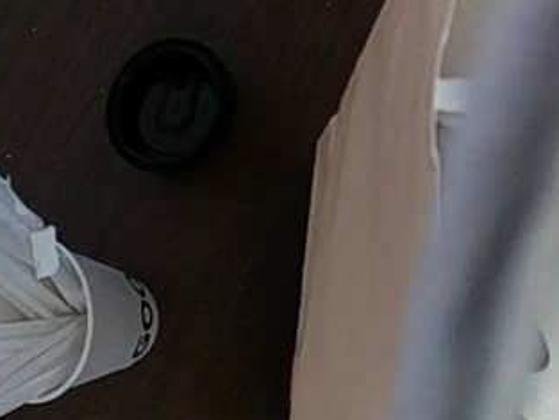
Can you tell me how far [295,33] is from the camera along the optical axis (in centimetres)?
40.9

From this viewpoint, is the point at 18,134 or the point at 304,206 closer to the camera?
the point at 304,206

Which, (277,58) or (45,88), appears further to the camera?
(45,88)

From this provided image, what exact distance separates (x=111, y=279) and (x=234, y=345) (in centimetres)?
9.3

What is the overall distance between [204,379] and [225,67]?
0.212 metres

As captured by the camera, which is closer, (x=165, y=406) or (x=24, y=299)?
(x=24, y=299)

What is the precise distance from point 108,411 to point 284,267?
162 mm

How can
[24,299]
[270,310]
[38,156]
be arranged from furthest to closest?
[38,156], [270,310], [24,299]

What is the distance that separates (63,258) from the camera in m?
0.283

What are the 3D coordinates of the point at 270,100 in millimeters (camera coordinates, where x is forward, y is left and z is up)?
(404, 7, 73)

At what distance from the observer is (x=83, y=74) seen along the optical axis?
0.446 metres

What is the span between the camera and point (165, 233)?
40.5 cm

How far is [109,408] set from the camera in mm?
394

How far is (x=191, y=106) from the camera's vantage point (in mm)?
397

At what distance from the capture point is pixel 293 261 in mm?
381

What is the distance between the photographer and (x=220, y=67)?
37.9 cm

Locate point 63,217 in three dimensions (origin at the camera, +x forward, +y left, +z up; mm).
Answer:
(427, 160, -4)

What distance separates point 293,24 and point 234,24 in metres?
0.044

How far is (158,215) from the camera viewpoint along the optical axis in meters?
0.409

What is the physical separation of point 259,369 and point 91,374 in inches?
4.37

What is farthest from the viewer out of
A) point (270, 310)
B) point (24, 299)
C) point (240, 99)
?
point (240, 99)

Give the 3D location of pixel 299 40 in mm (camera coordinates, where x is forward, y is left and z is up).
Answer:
(408, -11, 117)
